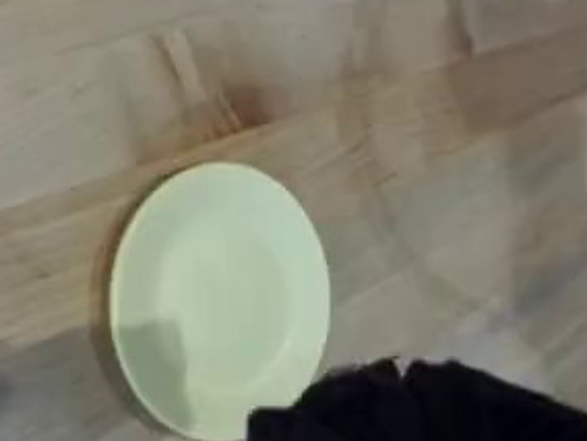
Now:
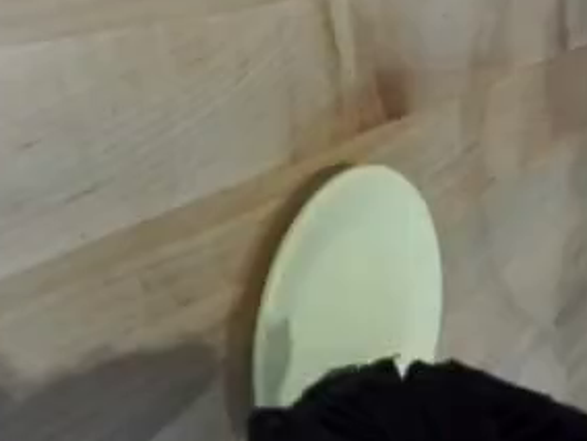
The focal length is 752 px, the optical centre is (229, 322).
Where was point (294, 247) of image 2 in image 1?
[144, 230]
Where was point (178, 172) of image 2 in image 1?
[22, 175]
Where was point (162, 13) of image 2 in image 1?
out of view
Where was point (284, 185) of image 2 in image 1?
[134, 183]
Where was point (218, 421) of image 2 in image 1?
[90, 373]
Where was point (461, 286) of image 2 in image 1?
[370, 269]
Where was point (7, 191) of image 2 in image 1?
out of view
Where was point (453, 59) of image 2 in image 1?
[320, 72]
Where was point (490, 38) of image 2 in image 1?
[364, 52]
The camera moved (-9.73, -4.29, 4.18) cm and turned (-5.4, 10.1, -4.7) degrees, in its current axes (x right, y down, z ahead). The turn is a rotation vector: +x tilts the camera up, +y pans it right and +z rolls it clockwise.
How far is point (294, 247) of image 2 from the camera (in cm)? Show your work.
Match in image 1: (144, 230)
Lens distortion: small
Corrected for the turn = (144, 230) rotated by (5.4, -10.1, 4.7) degrees = (14, 140)
Parallax in x = 14 - 294 = -280 px
Pixels from centre = 14 - 229 = -215 px
Depth = (focal length * move right - pixels from centre * move ahead) / parallax = (752 * (-9.73) - (-215) * 4.18) / (-280) = (-7316.96 - (-898.7)) / (-280) = -6418.26 / (-280) = 22.9 cm
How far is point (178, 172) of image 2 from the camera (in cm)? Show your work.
Match in image 1: (22, 175)
Lens distortion: small
Corrected for the turn = (22, 175) rotated by (5.4, -10.1, 4.7) degrees = (-120, 63)
Parallax in x = -120 - 178 = -298 px
Pixels from centre = -120 - 229 = -349 px
Depth = (focal length * move right - pixels from centre * move ahead) / parallax = (752 * (-9.73) - (-349) * 4.18) / (-298) = (-7316.96 - (-1458.82)) / (-298) = -5858.14 / (-298) = 19.7 cm
